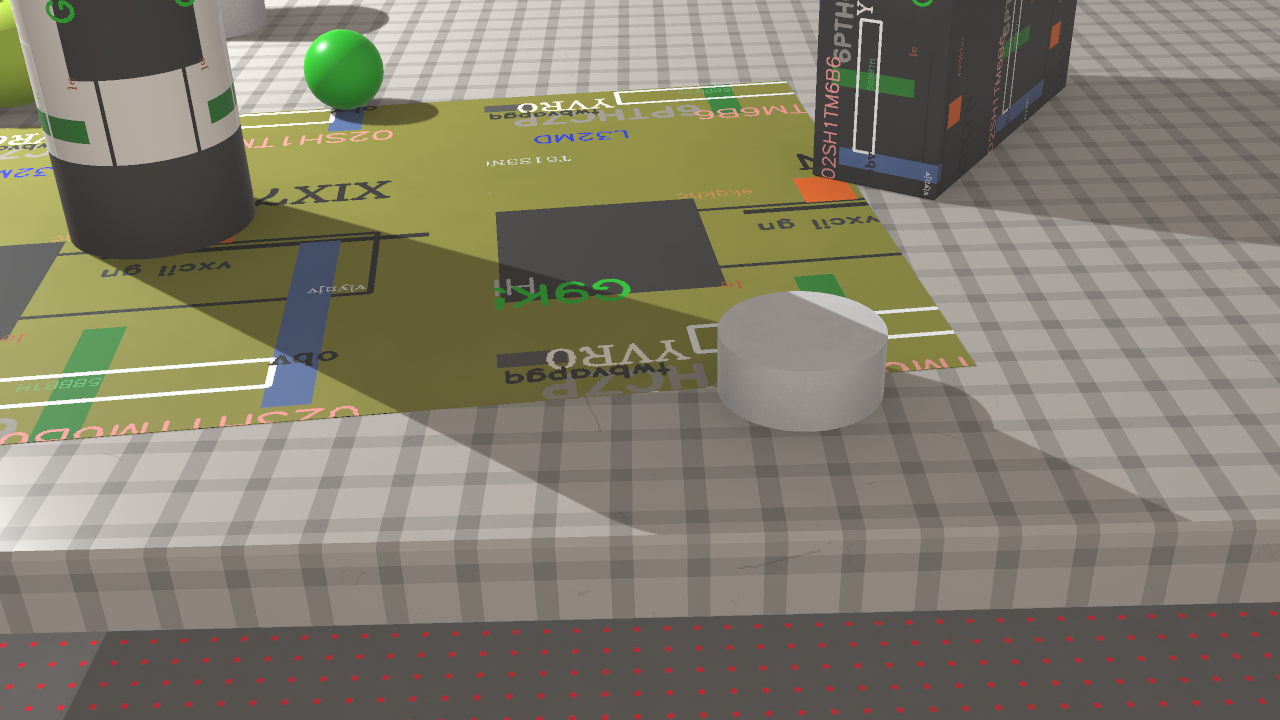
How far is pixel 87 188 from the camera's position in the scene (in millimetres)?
533

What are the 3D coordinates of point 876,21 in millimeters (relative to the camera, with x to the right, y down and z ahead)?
(97, -138, 556)

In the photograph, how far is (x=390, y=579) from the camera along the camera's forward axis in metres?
0.383

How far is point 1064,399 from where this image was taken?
17.16 inches

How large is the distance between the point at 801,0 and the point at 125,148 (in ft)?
1.556

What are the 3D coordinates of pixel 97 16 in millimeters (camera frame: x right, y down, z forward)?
(-198, -126, 497)

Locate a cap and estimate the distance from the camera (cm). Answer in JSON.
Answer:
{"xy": [801, 360], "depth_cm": 41.7}

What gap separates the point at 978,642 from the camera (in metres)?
1.616

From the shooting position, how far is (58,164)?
537 millimetres

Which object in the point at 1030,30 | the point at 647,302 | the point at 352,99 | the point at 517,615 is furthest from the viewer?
the point at 352,99

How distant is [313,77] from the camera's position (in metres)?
0.677

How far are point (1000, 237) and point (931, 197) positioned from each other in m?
0.043

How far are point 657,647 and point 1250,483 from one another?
127.6 centimetres

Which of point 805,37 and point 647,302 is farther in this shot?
point 805,37

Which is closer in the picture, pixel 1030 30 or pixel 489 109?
pixel 1030 30

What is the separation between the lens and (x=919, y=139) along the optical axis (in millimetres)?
568

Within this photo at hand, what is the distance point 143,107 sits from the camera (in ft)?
1.697

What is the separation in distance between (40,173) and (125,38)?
6.21 inches
